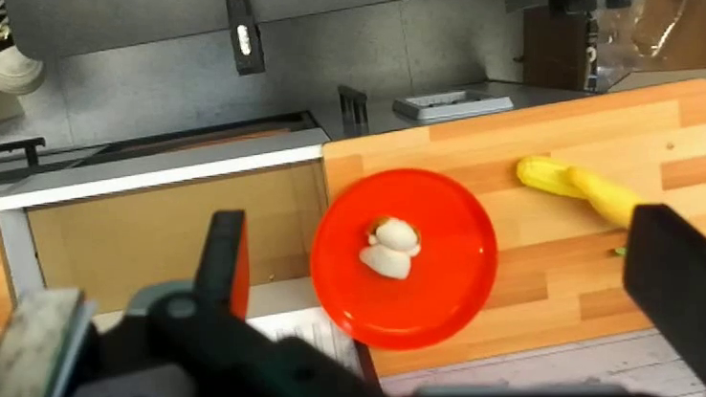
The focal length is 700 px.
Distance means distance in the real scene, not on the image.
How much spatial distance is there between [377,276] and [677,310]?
578 mm

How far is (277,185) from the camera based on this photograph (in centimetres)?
79.4

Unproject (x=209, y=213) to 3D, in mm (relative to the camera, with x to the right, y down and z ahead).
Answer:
(-164, 17, 793)

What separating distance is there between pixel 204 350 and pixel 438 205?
61.4cm

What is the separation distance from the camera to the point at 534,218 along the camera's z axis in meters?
0.73

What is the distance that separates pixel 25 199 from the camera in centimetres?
70.9

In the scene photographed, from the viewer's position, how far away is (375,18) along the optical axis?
4.224 feet

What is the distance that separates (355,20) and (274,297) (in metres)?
0.66

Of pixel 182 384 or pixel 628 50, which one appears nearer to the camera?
pixel 182 384

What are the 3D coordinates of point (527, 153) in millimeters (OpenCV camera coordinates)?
(176, -46, 717)

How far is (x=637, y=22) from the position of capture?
1.25m

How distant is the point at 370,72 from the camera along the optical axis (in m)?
1.31

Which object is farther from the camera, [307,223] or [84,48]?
[307,223]

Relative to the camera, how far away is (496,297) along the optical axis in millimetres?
743

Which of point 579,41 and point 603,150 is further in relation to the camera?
point 579,41

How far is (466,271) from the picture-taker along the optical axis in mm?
723

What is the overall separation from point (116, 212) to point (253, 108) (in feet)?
1.81

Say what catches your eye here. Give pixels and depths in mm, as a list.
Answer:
- orange plate [451, 285]: 725 mm
- white plush toy [390, 248]: 695 mm
